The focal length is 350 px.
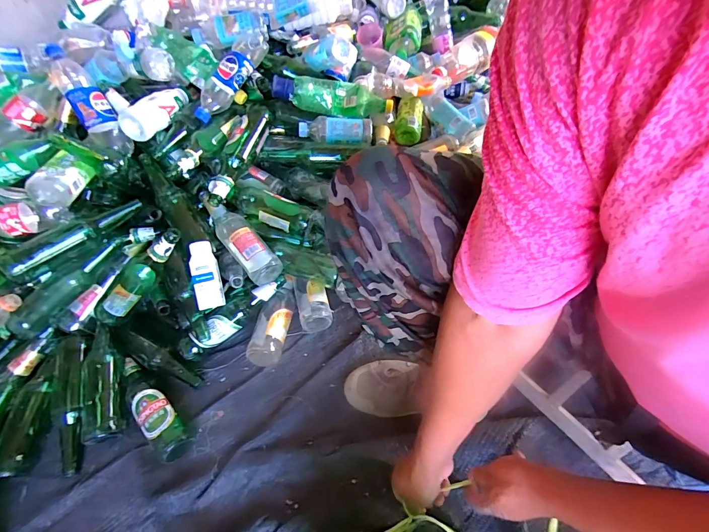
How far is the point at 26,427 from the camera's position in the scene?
0.66 m

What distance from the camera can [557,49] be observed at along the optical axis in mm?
165

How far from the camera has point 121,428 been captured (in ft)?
2.15

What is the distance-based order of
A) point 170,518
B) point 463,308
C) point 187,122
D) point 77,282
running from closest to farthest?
1. point 463,308
2. point 170,518
3. point 77,282
4. point 187,122

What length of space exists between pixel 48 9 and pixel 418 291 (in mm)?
1106

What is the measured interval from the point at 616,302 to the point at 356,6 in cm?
107.3

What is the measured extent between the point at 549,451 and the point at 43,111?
1.22 m

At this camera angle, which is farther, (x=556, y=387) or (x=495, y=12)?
(x=495, y=12)

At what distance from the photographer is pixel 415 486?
49.7 cm

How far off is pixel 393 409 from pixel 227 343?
386mm

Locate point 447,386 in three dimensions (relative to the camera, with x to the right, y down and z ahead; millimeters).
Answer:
(103, 132, 386)

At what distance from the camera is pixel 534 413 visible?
68.0 centimetres

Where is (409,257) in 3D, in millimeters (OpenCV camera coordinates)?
(55, -9, 353)

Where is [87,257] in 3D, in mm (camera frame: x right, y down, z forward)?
(-545, -17, 716)

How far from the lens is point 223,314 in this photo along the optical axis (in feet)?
2.43

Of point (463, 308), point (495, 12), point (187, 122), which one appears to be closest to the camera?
point (463, 308)

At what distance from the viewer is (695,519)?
0.916 feet

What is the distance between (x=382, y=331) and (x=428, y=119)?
0.69 meters

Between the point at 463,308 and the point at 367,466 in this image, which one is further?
the point at 367,466

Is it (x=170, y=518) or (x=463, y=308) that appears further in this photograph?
(x=170, y=518)

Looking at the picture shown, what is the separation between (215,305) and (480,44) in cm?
95.5

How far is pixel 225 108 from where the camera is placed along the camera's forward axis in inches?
31.27

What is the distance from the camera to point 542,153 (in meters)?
0.20
